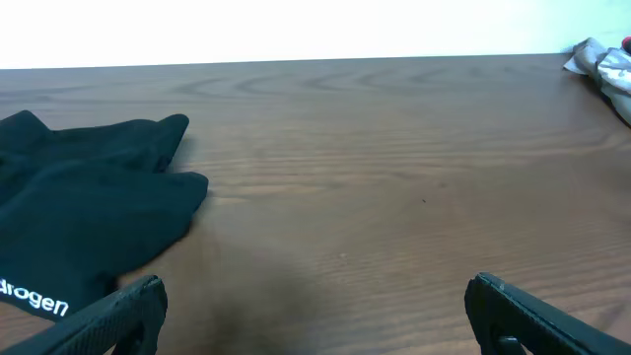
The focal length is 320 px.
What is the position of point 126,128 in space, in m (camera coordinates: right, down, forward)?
(-0.204, -0.053, 0.339)

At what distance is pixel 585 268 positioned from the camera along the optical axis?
0.954 feet

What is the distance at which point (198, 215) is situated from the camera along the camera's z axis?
302 mm

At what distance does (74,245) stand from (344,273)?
0.196 m

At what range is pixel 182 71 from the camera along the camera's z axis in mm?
526

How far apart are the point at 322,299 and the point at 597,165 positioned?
0.418m

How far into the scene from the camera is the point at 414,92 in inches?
21.09

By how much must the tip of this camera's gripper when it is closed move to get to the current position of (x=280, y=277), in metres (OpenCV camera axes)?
(-0.029, 0.047, 0.165)

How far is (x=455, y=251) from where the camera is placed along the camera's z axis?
29.3 cm

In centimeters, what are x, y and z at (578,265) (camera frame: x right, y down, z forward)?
(24.1, 8.1, 29.3)

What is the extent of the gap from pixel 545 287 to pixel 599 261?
7.5 cm

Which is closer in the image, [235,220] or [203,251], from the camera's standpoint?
[203,251]

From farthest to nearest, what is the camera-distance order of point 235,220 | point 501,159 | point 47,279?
point 501,159
point 235,220
point 47,279

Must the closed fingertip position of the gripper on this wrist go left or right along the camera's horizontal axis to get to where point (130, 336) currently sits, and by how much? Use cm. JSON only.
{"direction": "left", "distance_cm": 4.6}

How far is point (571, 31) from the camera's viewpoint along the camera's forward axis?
0.739m

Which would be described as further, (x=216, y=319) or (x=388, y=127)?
(x=388, y=127)

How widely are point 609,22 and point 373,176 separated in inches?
32.30

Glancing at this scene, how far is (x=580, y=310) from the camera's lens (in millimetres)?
260

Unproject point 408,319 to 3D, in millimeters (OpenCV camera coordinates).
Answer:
(69, 107, 243)

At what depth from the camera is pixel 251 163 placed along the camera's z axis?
1.194 ft

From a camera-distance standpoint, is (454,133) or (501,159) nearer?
(501,159)

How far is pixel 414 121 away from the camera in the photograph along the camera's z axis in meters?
0.463

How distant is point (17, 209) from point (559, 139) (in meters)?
0.608

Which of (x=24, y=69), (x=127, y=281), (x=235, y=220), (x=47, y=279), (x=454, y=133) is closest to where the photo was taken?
(x=47, y=279)

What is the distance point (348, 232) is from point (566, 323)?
0.787ft

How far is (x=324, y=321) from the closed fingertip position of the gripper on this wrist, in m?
0.159

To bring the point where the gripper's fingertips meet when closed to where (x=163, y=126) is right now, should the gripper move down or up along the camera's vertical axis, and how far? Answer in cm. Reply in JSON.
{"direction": "up", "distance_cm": 8.6}
